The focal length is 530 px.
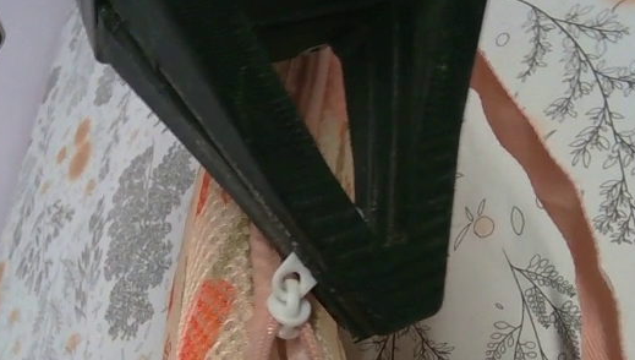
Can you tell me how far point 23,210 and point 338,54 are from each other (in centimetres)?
52.9

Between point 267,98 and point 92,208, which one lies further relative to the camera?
point 92,208

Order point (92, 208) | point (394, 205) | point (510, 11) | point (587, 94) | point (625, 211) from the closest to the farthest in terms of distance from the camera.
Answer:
point (394, 205) < point (625, 211) < point (587, 94) < point (510, 11) < point (92, 208)

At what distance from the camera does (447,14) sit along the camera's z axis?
93 mm

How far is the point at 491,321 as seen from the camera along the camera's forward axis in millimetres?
189

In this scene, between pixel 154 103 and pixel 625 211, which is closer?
pixel 154 103

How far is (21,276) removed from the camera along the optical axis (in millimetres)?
474

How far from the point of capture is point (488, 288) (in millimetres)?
194

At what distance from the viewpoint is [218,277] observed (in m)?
0.105

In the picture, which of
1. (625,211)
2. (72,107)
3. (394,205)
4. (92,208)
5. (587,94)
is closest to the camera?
(394,205)

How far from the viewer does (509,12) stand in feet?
0.794

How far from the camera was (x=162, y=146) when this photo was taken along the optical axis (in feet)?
1.293

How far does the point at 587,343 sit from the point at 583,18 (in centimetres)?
12.4

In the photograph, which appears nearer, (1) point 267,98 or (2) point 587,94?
(1) point 267,98

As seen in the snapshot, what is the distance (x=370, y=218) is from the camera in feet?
0.342

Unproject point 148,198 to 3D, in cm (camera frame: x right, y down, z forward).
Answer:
(-12.4, 1.4, 37.7)

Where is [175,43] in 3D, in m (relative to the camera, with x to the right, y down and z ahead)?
(-0.021, -0.020, 0.077)

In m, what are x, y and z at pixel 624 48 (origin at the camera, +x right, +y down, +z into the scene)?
(0.109, -0.046, 0.203)

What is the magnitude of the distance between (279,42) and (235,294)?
0.050m

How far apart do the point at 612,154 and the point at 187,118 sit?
154 mm

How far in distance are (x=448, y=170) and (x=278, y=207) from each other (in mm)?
32

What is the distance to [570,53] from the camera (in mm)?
215

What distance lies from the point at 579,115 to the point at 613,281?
0.206 ft
